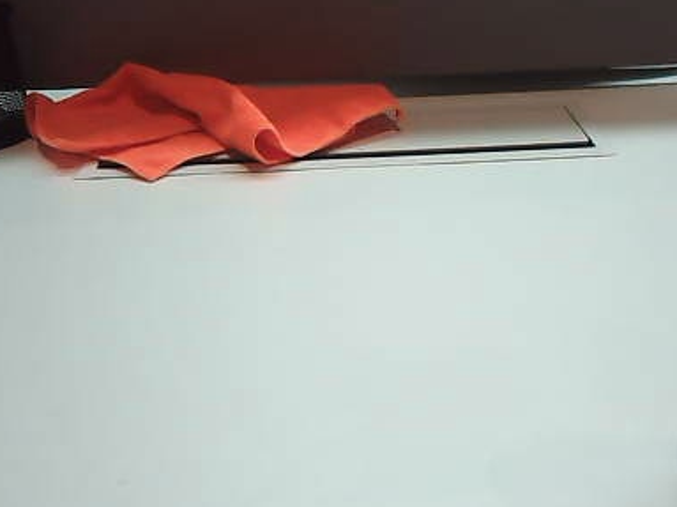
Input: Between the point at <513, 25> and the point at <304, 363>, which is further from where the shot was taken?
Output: The point at <513, 25>
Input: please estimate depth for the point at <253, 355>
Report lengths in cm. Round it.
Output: 40 cm
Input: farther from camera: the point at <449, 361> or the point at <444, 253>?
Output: The point at <444, 253>
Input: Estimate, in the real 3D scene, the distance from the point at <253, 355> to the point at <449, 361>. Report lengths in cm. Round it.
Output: 10 cm
